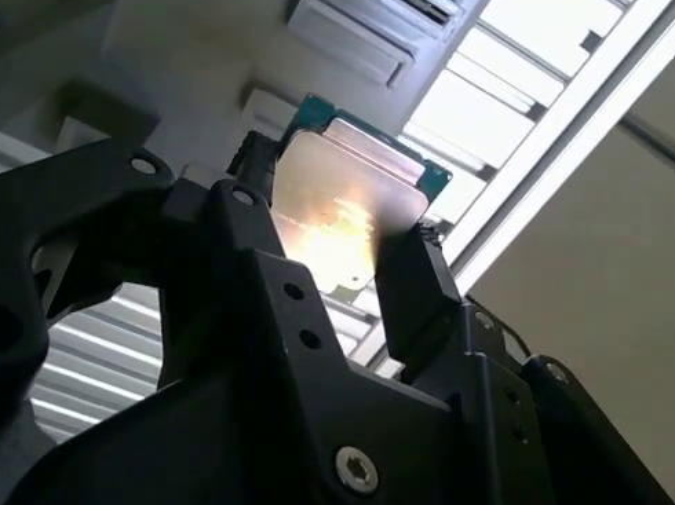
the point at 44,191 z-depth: 8 centimetres
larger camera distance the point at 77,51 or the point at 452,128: The point at 452,128
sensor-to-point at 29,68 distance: 16 centimetres
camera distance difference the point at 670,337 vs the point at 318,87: 119 centimetres
